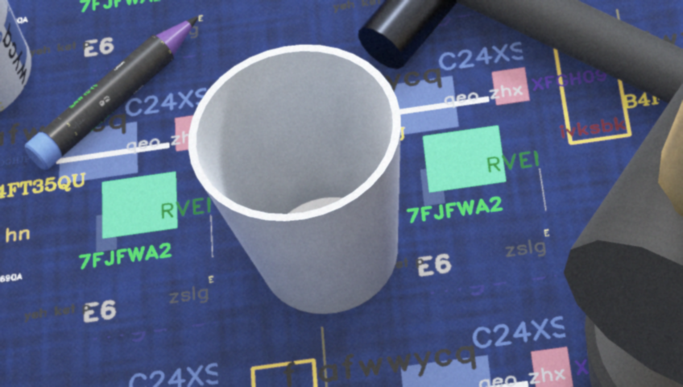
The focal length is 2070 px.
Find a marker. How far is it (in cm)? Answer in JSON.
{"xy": [106, 96], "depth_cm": 97.2}
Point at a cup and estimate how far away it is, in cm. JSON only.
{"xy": [302, 162], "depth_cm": 91.5}
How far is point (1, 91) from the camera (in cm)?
97.8
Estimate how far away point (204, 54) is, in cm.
99.5
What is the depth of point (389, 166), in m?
0.83
